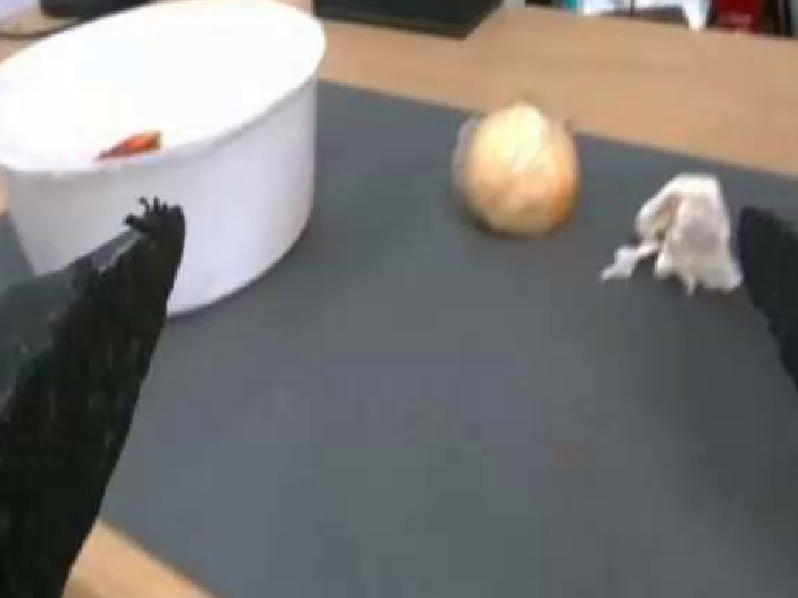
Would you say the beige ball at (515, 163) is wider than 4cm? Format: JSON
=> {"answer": true}
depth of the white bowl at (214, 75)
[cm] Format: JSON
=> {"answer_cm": 55.3}
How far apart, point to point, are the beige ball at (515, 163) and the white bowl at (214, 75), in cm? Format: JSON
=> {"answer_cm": 25.9}
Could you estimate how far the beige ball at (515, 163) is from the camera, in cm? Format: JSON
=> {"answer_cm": 44.5}
